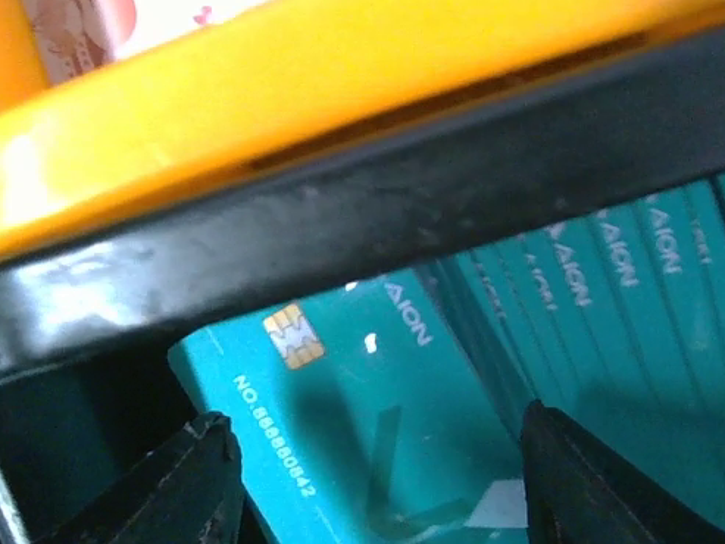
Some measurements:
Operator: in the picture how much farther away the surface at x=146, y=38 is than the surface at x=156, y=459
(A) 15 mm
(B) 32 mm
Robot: B
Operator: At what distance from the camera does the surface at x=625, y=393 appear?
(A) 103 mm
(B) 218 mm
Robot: A
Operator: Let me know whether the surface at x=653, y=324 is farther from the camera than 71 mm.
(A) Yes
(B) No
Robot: A
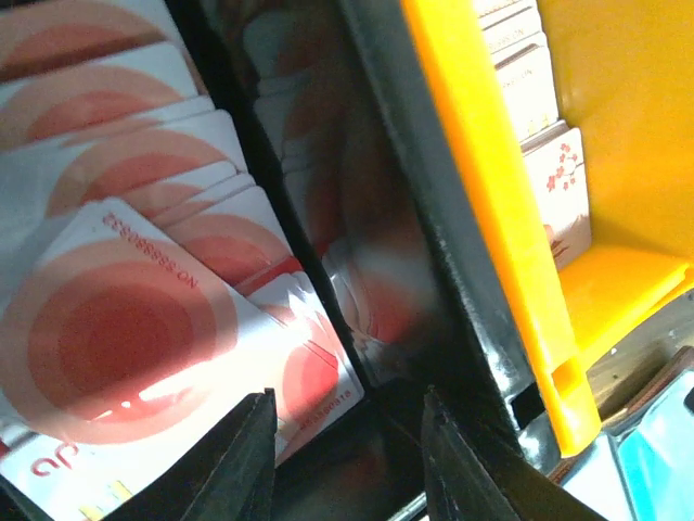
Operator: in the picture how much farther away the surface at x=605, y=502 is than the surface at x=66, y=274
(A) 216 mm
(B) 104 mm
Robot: B
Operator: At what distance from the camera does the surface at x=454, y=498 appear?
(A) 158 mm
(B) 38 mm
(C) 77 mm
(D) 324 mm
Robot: C
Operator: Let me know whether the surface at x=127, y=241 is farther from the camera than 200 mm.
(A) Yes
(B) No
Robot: B
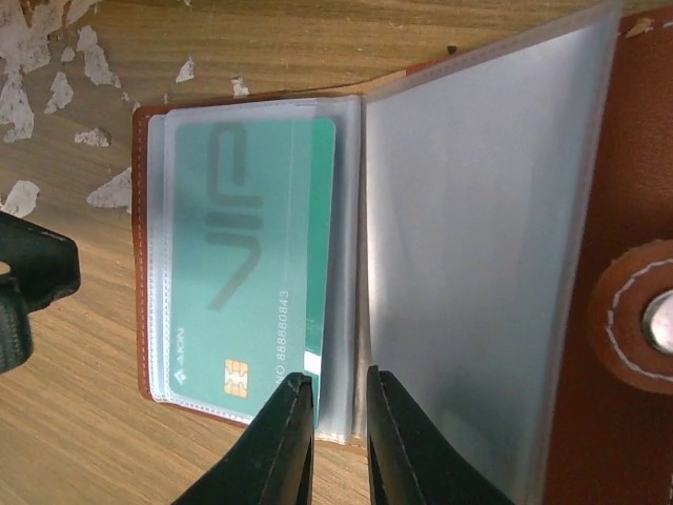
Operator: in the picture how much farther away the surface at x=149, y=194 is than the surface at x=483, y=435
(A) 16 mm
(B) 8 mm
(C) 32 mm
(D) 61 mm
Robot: C
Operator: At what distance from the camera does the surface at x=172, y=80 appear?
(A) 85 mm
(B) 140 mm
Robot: B
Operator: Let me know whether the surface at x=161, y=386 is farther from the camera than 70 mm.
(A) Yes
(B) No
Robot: A
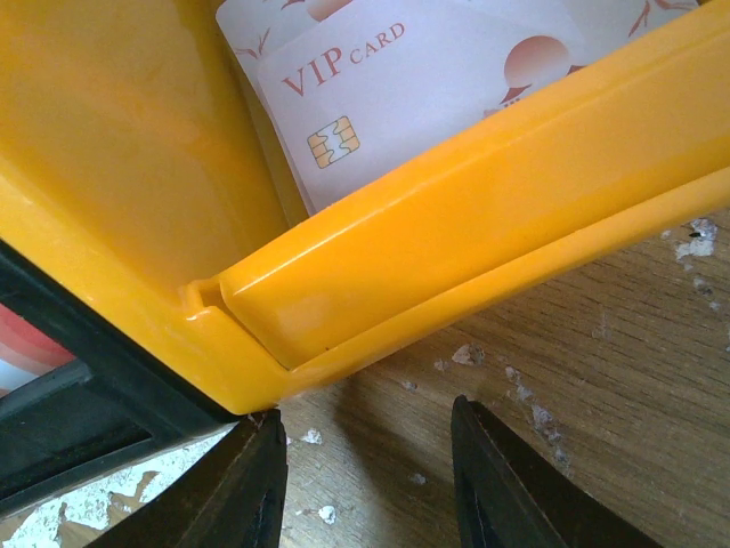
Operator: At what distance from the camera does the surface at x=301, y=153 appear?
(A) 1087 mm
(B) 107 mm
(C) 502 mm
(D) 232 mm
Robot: B
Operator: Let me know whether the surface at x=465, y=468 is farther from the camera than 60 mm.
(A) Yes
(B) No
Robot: A
